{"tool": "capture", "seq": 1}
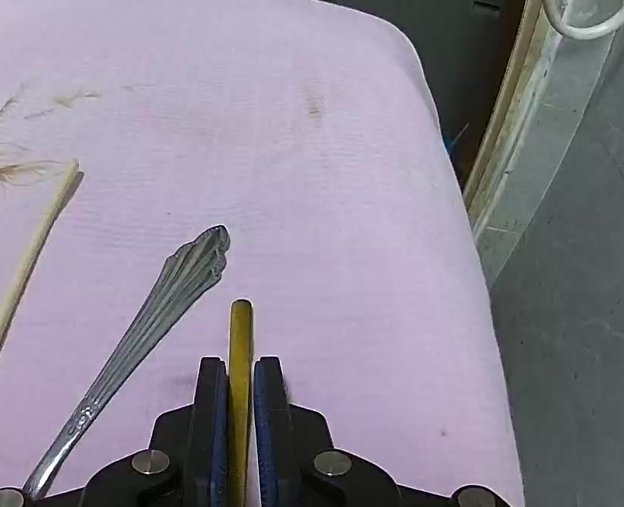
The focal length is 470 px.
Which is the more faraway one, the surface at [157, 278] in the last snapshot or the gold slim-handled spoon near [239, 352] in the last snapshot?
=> the surface at [157, 278] in the last snapshot
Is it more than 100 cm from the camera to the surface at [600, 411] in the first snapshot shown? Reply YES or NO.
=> NO
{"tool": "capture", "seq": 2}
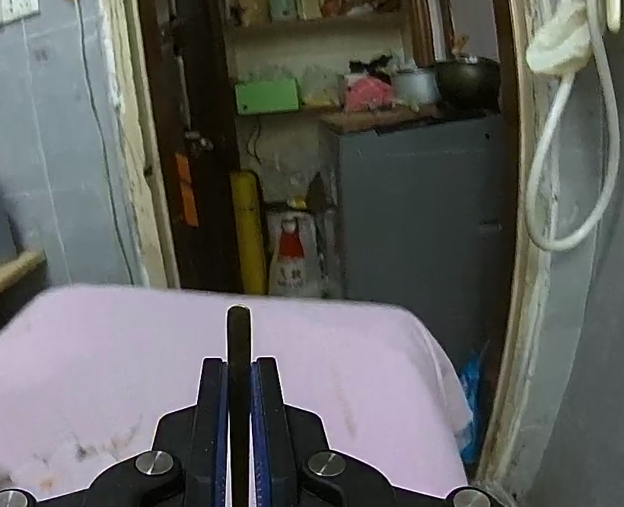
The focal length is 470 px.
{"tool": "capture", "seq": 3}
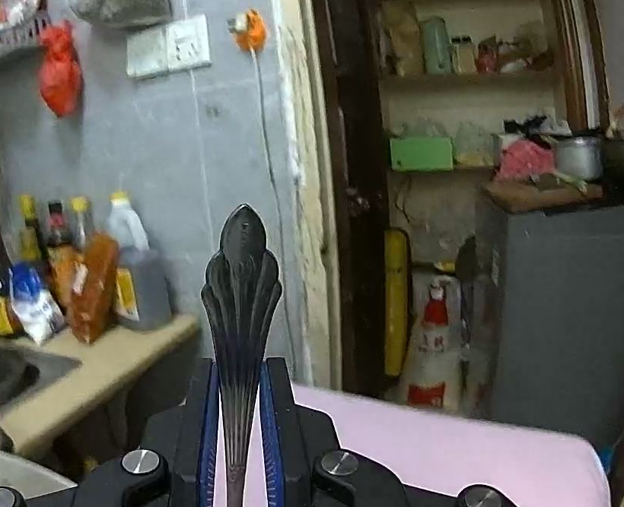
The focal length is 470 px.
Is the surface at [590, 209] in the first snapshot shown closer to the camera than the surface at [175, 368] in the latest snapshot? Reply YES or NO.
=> YES
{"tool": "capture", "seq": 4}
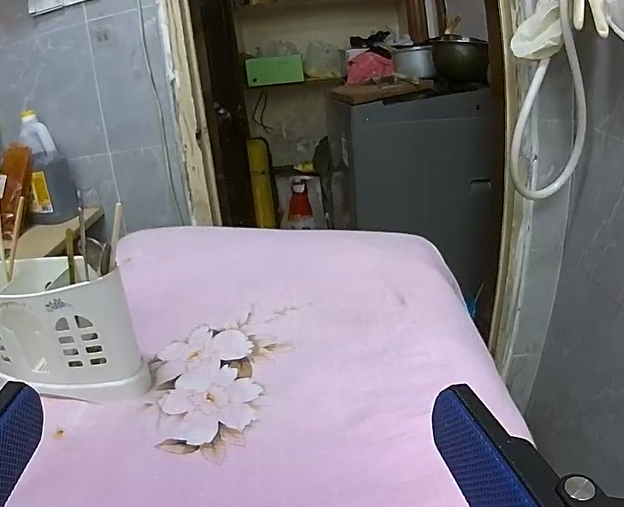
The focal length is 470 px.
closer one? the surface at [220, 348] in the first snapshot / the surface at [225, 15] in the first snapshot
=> the surface at [220, 348] in the first snapshot
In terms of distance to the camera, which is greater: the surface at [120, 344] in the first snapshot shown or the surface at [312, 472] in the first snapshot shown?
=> the surface at [120, 344] in the first snapshot shown
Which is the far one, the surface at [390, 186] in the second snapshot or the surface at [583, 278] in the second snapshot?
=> the surface at [390, 186] in the second snapshot
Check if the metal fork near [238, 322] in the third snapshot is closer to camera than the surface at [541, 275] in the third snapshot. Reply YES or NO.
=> YES
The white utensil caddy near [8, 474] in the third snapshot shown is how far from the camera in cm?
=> around 27.4 cm
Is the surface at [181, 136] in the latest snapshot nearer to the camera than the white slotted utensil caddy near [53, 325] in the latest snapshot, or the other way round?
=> the white slotted utensil caddy near [53, 325] in the latest snapshot
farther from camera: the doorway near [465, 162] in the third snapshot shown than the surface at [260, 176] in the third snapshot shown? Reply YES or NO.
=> YES
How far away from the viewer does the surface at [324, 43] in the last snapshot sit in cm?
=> around 206.7 cm
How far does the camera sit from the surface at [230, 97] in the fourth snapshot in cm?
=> around 172.0 cm
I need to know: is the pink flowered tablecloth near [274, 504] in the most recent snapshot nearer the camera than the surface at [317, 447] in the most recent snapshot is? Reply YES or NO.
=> YES
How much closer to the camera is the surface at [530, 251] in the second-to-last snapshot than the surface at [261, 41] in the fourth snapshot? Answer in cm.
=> 106.6 cm
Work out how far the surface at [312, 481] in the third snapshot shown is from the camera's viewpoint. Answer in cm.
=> around 7.6 cm
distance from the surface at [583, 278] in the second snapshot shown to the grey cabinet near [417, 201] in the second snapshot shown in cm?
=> around 47.5 cm
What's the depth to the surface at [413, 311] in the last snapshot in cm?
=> around 50.2 cm
